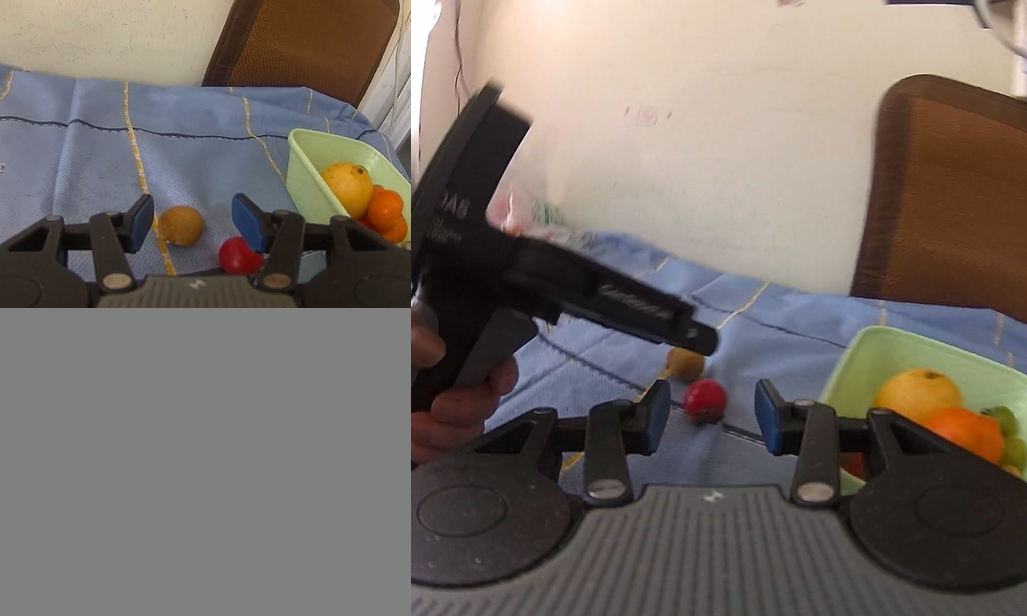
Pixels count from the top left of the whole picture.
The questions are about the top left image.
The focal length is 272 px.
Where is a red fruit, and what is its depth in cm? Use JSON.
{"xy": [239, 256], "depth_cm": 15.5}
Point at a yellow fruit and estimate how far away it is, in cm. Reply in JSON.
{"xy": [348, 187], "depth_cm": 21.2}
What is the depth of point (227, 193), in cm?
23.0
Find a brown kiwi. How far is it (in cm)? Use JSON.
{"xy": [182, 225], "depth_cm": 16.4}
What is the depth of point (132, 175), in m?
0.215
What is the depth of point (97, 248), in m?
0.075
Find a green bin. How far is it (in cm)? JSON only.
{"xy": [307, 175], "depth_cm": 22.0}
